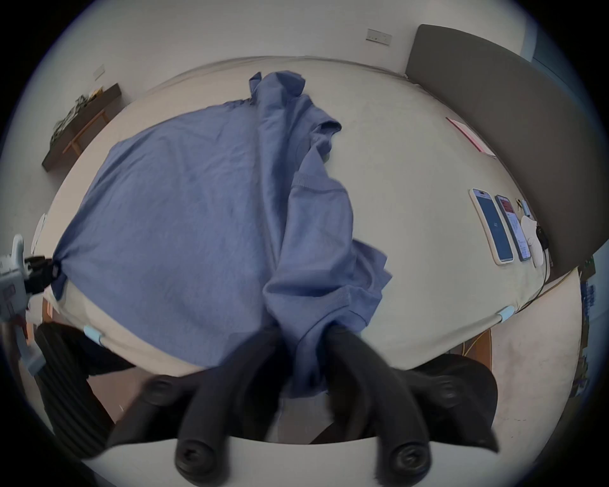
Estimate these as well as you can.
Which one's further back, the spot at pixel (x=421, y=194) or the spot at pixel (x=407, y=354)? The spot at pixel (x=421, y=194).
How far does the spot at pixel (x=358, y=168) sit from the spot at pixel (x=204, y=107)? 42.8 cm.
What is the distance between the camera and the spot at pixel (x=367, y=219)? 20.3 cm.
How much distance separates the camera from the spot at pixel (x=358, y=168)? 23.6 cm.
